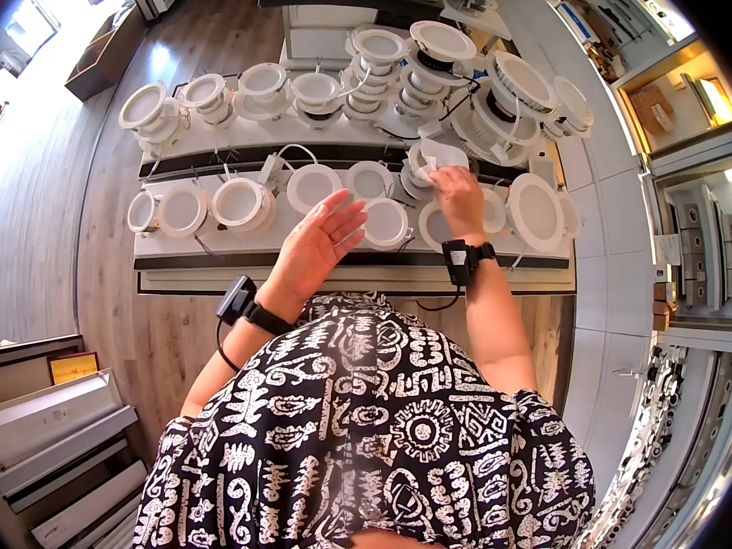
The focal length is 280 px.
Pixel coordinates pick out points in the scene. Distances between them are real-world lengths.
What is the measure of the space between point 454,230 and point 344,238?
0.179 meters

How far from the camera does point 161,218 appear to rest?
36.5 cm

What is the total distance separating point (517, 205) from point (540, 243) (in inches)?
3.89

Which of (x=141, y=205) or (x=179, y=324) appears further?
(x=179, y=324)

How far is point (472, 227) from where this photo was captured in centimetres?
42.1

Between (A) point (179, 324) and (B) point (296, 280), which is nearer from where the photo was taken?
(B) point (296, 280)

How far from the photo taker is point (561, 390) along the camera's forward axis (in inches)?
62.76

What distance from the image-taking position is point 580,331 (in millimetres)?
1499

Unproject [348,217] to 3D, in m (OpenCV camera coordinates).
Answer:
(-0.023, -0.077, 0.376)

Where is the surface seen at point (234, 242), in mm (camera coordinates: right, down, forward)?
(-225, -58, 446)

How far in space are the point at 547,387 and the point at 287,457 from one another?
208.0 cm

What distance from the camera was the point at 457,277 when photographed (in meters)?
0.407

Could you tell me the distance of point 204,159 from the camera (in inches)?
18.41

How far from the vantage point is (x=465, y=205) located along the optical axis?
16.05 inches

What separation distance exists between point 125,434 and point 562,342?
9.495 feet

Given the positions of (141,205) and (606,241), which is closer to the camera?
(141,205)

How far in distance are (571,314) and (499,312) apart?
1828 mm

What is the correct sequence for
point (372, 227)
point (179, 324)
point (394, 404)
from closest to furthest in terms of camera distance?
point (394, 404)
point (372, 227)
point (179, 324)

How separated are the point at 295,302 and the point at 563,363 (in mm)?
2105

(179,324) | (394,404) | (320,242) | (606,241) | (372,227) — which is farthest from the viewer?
(606,241)

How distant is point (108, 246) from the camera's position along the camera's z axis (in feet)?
3.445

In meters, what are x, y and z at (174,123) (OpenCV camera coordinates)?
(-0.418, -0.347, 0.452)

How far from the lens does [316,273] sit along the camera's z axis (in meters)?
0.376
